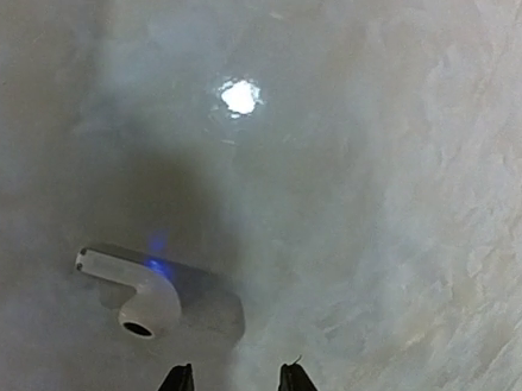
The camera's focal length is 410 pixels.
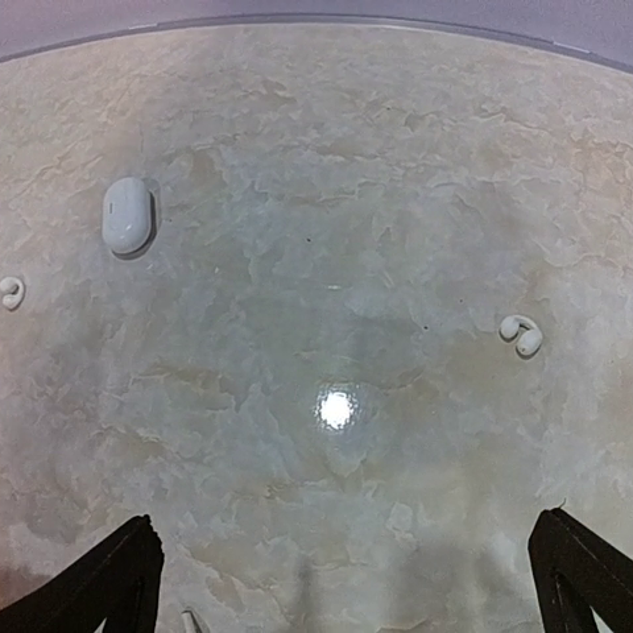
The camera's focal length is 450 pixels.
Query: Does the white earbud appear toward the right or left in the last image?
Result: right
